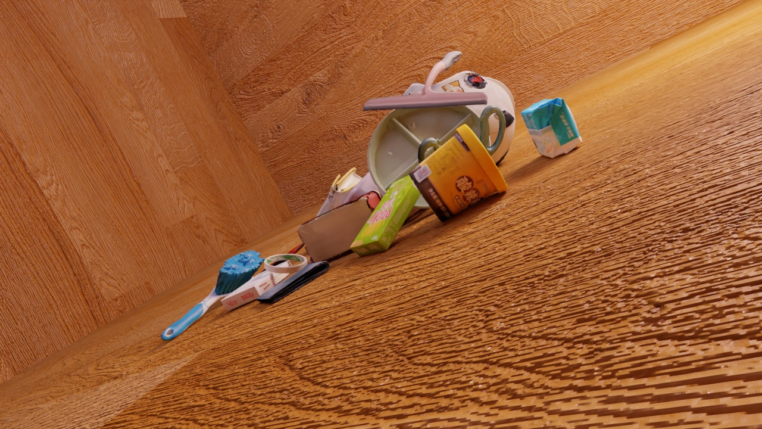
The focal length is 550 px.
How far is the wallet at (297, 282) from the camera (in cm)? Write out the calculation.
Edge pixels: (260, 302), (327, 261)
Actual span ≈ 13.6 cm
Apparent span = √((327 − 260)² + (302 − 261)²) = 79 px
Depth = focal length × actual span / apparent span = 550 × 13.6 / 79 = 94.7 cm
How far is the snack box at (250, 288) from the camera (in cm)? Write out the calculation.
Edge pixels: (226, 311), (279, 273)
Actual span ≈ 13.0 cm
Apparent span = √((279 − 226)² + (311 − 273)²) = 65 px
Depth = focal length × actual span / apparent span = 550 × 13.0 / 65 = 110.0 cm
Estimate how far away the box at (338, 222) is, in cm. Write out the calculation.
Edge pixels: (298, 235), (379, 198)
Actual span ≈ 16.5 cm
Apparent span = √((379 − 298)² + (235 − 198)²) = 89 px
Depth = focal length × actual span / apparent span = 550 × 16.5 / 89 = 102.0 cm
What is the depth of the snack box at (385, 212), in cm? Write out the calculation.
Edge pixels: (411, 178), (359, 256)
Actual span ≈ 15.5 cm
Apparent span = √((411 − 359)² + (256 − 178)²) = 94 px
Depth = focal length × actual span / apparent span = 550 × 15.5 / 94 = 90.7 cm
